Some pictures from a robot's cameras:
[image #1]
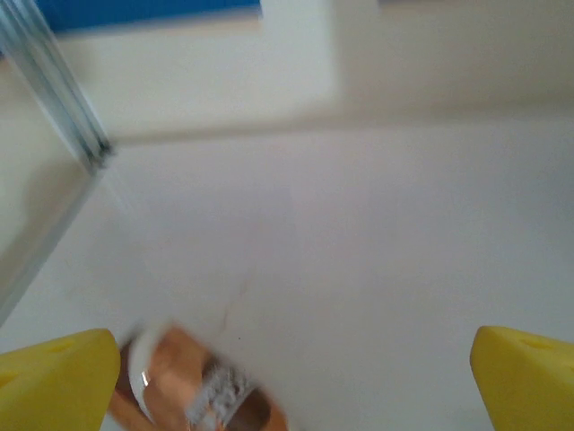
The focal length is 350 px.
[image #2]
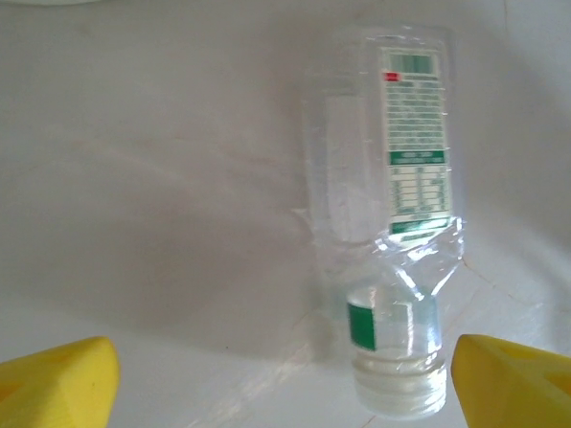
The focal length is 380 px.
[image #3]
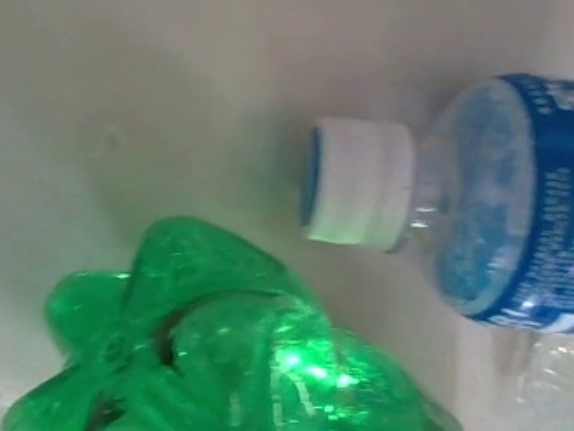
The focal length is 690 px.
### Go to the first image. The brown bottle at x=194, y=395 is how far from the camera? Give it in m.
0.175 metres

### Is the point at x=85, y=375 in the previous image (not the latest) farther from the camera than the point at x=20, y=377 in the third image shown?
nope

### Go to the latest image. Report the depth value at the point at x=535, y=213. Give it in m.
0.143 metres

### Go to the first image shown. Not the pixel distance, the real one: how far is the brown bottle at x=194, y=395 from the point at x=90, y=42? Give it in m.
0.427 metres

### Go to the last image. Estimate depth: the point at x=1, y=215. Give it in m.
0.153 metres

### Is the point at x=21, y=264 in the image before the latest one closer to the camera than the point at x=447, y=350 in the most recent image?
yep

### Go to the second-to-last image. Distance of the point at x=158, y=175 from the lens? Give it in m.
0.173 metres

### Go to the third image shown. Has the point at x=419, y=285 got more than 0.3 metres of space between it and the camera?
nope

